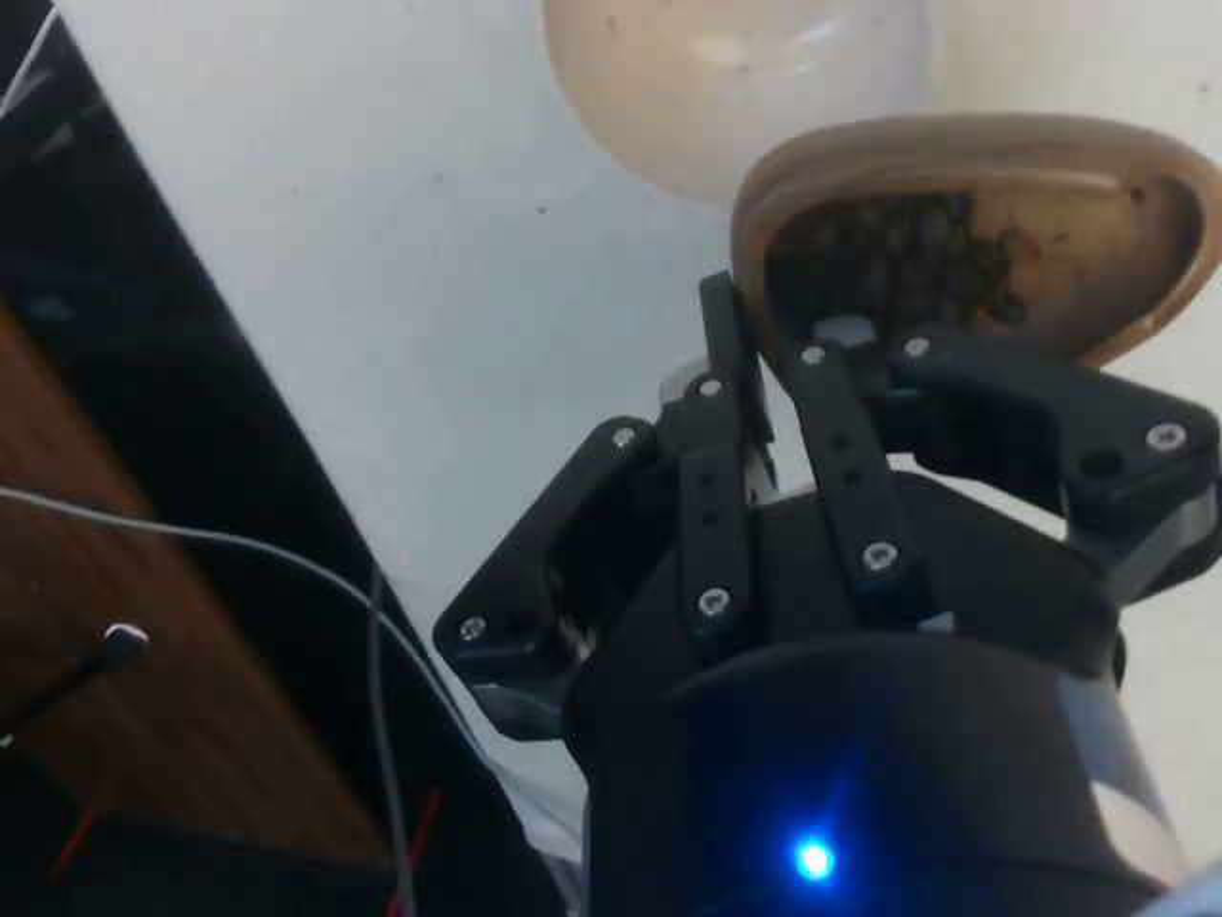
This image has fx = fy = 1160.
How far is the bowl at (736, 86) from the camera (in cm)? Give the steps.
Physical size ≈ 11.8 cm
Edge pixels: (569, 104), (919, 104)
Size in pixels = 919 - 569 = 350 px
Depth = focal length × physical size / size in pixels = 1160 × 11.8 / 350 = 39.1 cm
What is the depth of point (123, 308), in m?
0.692
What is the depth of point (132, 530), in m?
0.828
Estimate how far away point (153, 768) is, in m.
1.162
